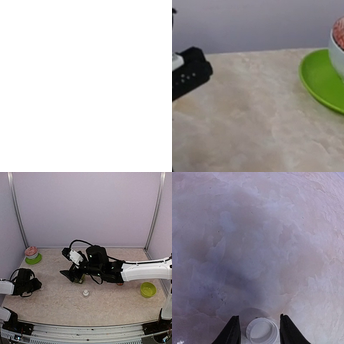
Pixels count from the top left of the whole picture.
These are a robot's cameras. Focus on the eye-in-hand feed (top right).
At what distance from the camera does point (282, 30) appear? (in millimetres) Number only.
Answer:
703
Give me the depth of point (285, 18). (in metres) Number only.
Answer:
0.689
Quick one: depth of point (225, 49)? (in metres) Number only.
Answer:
0.683
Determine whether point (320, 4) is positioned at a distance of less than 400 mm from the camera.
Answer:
no
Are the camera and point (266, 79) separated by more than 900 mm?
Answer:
no
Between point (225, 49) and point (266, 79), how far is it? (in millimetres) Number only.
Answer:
122
